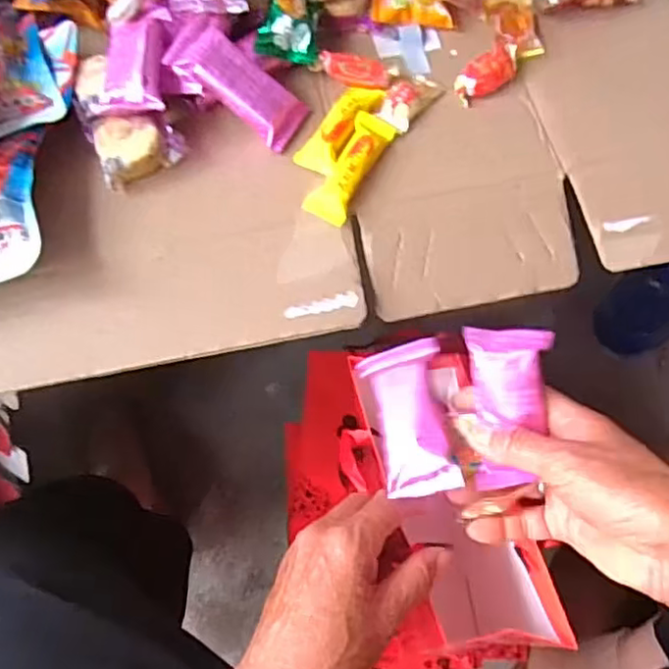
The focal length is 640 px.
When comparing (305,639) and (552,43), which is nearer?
(305,639)

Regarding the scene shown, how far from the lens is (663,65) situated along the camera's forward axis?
1.496 ft

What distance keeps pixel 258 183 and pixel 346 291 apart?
0.311 ft

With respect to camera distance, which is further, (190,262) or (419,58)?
(419,58)

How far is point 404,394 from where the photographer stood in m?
0.388

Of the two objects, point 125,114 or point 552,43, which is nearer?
point 125,114

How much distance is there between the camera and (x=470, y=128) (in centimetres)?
43.4

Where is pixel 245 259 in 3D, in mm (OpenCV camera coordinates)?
(-56, -47, 401)

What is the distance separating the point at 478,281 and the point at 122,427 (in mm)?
523

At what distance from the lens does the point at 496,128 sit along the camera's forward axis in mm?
434

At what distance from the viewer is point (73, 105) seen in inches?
16.62

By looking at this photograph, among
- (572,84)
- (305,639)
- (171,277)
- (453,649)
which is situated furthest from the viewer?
(453,649)

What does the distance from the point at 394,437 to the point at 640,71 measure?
0.317 m

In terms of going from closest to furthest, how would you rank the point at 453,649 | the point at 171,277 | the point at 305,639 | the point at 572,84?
the point at 305,639 → the point at 171,277 → the point at 572,84 → the point at 453,649

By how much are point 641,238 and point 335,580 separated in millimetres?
278

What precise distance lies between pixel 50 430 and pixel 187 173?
44.3 centimetres

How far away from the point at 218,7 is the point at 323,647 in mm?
395

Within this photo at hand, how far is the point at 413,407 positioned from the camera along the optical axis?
382 millimetres

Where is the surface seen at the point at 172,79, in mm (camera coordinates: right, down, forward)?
(-107, -168, 423)

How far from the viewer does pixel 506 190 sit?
417 mm

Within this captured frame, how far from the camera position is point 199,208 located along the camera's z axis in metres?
0.413

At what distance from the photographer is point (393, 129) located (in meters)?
0.428

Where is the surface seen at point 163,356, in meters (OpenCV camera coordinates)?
(-0.104, 0.013, 0.390)
